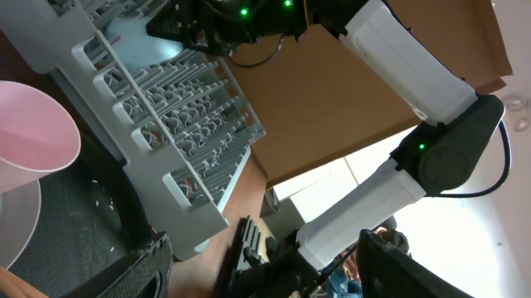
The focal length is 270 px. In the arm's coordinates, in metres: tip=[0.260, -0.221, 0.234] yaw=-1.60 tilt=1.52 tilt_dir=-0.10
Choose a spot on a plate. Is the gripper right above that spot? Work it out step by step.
Plate: at (21, 199)
Going straight down, the gripper lands: below the image
Error right in the image ≈ -0.046 m
Error up in the image ≈ 0.123 m
Image right, in the arm's axes = (cos(yaw), sin(yaw)) = (cos(-1.60), sin(-1.60)) = (-0.029, -1.000)
Image up, in the arm's axes = (-sin(yaw), cos(yaw)) = (1.000, -0.029)
Move = error right × image right + error up × image up = -0.046 × (-0.029, -1.000) + 0.123 × (1.000, -0.029) = (0.124, 0.042) m
New position = tip + move = (0.260, -0.221) + (0.124, 0.042) = (0.384, -0.179) m
Distance to move = √(0.124² + 0.042²) = 0.131 m
Lined up (within 0.02 m)? 0.131 ≥ 0.02, so no
